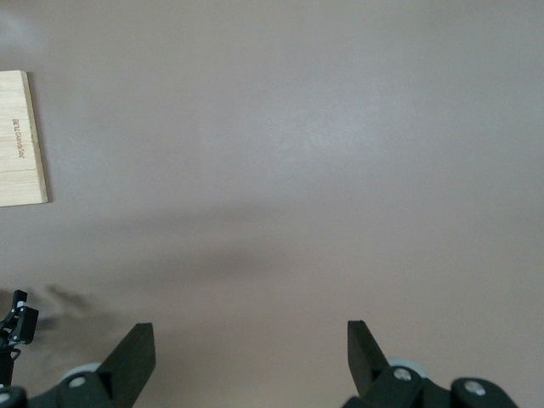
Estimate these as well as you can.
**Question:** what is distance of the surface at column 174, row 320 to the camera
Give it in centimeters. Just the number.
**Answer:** 64.9

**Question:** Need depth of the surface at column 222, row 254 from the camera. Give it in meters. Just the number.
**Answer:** 0.633

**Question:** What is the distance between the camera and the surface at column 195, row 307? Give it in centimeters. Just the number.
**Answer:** 64.6

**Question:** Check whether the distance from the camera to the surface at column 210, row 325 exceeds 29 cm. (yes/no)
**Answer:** Yes.

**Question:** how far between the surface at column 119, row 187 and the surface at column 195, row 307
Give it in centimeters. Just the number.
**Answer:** 27.2

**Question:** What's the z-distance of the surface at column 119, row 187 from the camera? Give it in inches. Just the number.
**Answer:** 24.2

